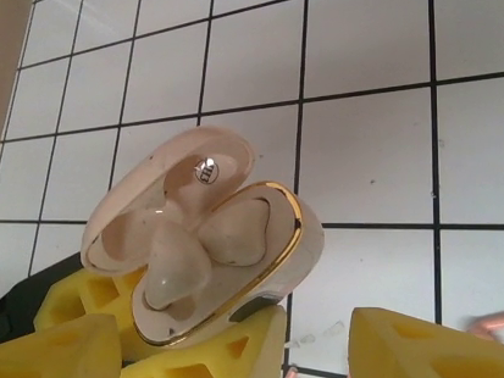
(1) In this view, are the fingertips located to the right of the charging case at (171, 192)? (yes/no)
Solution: yes
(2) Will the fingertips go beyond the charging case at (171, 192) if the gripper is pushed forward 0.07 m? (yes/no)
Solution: yes
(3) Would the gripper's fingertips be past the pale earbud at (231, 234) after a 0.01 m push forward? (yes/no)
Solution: no
